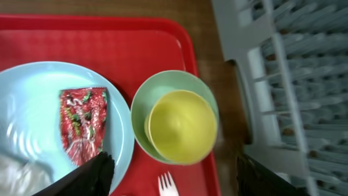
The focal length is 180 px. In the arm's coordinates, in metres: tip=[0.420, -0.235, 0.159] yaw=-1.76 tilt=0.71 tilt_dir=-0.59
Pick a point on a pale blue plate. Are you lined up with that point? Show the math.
Pale blue plate: pixel (32, 103)
Where the gripper would land, going straight down: (140, 145)
Gap right in the image ~ -0.127 m
Gap up in the image ~ 0.047 m
Image right, in the arm's axes = (cos(yaw), sin(yaw)) = (cos(-1.76), sin(-1.76)) = (-0.188, -0.982)
Image up, in the arm's axes = (-sin(yaw), cos(yaw)) = (0.982, -0.188)
Move = gap right * image right + gap up * image up = -0.127 * (-0.188, -0.982) + 0.047 * (0.982, -0.188) = (0.070, 0.116) m
Goal = tip + move = (0.420, -0.235) + (0.070, 0.116) = (0.490, -0.119) m
Length of the move = sqrt(0.070**2 + 0.116**2) = 0.135 m
Lined up (within 0.02 m)? 0.135 >= 0.02, so no
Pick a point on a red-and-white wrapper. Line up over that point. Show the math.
Red-and-white wrapper: pixel (81, 125)
Where the gripper would land, going straight down: (140, 145)
Gap right in the image ~ -0.068 m
Gap up in the image ~ 0.023 m
Image right, in the arm's axes = (cos(yaw), sin(yaw)) = (cos(-1.76), sin(-1.76)) = (-0.188, -0.982)
Image up, in the arm's axes = (-sin(yaw), cos(yaw)) = (0.982, -0.188)
Move = gap right * image right + gap up * image up = -0.068 * (-0.188, -0.982) + 0.023 * (0.982, -0.188) = (0.035, 0.062) m
Goal = tip + move = (0.420, -0.235) + (0.035, 0.062) = (0.455, -0.173) m
Length of the move = sqrt(0.035**2 + 0.062**2) = 0.071 m
Lined up before the move (within 0.02 m)? 0.071 >= 0.02, so no
